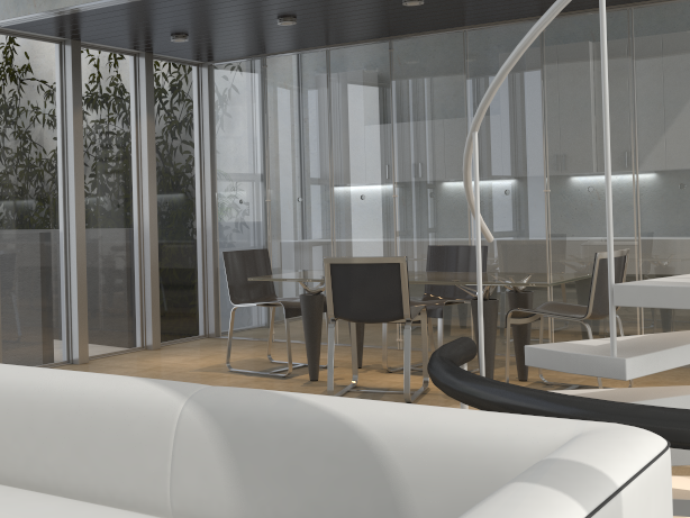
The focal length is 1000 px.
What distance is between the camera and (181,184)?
31.0 ft

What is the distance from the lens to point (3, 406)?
3188 mm

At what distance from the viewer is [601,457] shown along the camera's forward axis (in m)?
2.07

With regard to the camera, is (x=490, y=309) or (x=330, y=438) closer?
(x=330, y=438)

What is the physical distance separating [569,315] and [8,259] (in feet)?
13.8

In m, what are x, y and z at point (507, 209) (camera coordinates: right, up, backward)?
(1.30, 0.40, -8.16)

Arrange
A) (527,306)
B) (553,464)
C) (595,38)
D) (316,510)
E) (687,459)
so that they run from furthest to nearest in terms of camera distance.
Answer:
(595,38)
(527,306)
(687,459)
(316,510)
(553,464)

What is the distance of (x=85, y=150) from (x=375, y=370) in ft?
10.2

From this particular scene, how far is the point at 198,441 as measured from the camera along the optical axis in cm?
278

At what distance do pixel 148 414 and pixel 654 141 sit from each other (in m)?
5.64

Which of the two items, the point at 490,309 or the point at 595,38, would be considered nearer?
the point at 490,309

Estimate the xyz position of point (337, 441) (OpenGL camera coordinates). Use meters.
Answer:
(-0.02, -0.46, -2.56)

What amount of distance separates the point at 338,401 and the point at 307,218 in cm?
651

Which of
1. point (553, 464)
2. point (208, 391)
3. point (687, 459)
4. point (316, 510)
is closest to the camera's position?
point (553, 464)

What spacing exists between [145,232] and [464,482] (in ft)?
22.7

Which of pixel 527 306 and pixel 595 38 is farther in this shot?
pixel 595 38

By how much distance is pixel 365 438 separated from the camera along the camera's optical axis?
8.29 feet

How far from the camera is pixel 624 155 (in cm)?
769

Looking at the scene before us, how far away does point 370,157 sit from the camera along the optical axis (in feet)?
28.7

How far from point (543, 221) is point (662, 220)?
0.88m

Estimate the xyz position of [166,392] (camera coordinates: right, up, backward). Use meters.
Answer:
(-0.52, -0.39, -2.93)

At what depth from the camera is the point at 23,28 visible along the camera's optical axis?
7.46 m

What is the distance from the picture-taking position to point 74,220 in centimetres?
811
